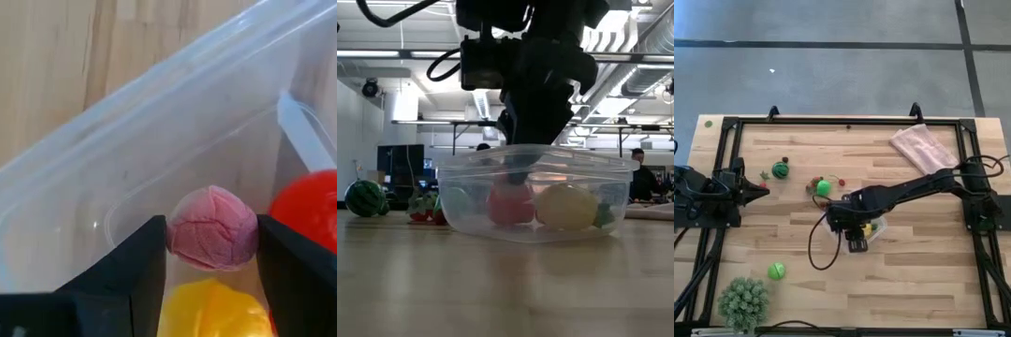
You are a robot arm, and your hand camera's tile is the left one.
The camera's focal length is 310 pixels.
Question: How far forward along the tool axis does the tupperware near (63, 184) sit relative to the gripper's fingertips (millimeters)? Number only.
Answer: 44

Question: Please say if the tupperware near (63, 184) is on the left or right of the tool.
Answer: left

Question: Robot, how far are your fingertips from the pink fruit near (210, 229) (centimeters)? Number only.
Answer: 1.1

